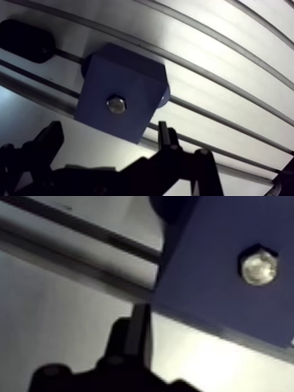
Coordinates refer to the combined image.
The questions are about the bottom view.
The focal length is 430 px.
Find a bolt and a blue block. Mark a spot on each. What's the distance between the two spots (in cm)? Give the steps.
Bolt: pixel (257, 265), depth ≈ 19.0 cm
Blue block: pixel (213, 206), depth ≈ 18.0 cm
Gap across the image ≈ 3.3 cm
Depth gap = 19.0 − 18.0 = 1.0 cm
Total distance = √(gap across the image² + depth gap²) = √(3.3² + 1.0²) = 3.4 cm
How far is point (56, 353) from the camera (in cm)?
29.8
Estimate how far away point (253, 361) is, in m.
0.29
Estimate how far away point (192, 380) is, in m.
0.31
